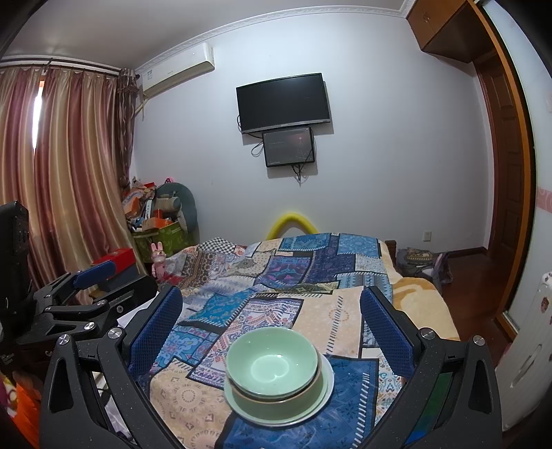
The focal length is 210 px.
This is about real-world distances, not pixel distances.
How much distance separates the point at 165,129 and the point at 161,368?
220.3 cm

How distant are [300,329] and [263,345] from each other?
0.142 meters

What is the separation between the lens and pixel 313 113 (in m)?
1.478

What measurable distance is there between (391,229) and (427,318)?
148.2 centimetres

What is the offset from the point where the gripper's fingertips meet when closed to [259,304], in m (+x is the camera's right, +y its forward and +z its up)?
(-0.032, 0.480, -0.187)

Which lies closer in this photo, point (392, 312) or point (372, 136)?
point (392, 312)

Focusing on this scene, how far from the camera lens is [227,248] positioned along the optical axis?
127.5cm

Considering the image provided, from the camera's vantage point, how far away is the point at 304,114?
4.913 ft

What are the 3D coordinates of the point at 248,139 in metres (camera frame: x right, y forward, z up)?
(-0.186, 1.727, 0.781)

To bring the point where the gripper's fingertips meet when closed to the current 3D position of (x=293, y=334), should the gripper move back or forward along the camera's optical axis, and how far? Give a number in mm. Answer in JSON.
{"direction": "forward", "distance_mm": 221}

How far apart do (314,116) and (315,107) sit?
7.8 centimetres

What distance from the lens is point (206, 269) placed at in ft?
3.900

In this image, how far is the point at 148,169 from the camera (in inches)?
80.19

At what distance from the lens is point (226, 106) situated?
5.498ft

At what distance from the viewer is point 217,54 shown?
5.001 ft

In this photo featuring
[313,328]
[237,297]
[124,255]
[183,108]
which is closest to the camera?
[313,328]

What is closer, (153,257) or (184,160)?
(153,257)

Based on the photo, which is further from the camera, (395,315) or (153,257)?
(153,257)

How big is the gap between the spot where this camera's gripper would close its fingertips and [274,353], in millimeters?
294

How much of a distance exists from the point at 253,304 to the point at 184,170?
1743 millimetres

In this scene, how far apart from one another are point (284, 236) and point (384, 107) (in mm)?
1446

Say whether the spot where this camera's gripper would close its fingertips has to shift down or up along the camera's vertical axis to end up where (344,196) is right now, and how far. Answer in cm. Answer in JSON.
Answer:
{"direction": "up", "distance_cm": 31.0}

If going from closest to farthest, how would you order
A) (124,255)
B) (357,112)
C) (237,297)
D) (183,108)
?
(237,297) → (124,255) → (357,112) → (183,108)

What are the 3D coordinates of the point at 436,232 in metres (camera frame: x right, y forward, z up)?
(1.561, 1.558, -0.033)

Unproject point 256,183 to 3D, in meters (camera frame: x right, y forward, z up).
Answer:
(-0.117, 1.824, 0.397)

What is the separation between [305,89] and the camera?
1430 millimetres

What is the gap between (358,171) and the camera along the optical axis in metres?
1.595
